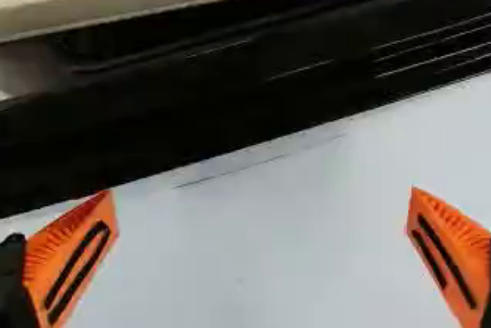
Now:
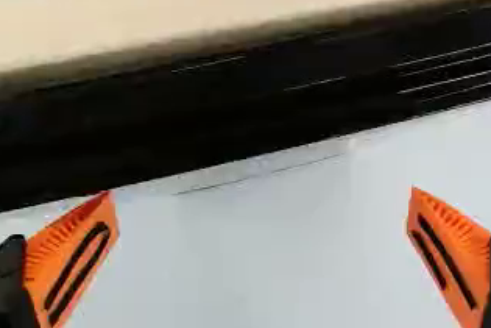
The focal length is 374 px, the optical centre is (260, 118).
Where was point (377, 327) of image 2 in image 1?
[376, 304]
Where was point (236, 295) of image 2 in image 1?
[236, 275]
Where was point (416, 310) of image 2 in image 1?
[414, 287]
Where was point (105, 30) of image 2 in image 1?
out of view
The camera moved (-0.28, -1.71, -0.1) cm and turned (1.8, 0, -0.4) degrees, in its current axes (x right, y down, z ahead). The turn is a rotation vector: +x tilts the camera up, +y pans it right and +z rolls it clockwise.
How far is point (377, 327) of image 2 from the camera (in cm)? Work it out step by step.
Match in image 1: (376, 304)
Lens distortion: small
Corrected for the turn = (376, 304) rotated by (-1.8, 0, 0.4) degrees = (377, 320)
Disparity in y = 320 − 327 = -7 px, too small to triangulate
Depth by eye ≈ 88.3 cm
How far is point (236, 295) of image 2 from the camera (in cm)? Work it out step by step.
Match in image 1: (236, 275)
Lens distortion: small
Corrected for the turn = (236, 275) rotated by (-1.8, 0, 0.4) degrees = (235, 289)
Disparity in y = 289 − 295 = -6 px, too small to triangulate
Depth by eye ≈ 87.3 cm
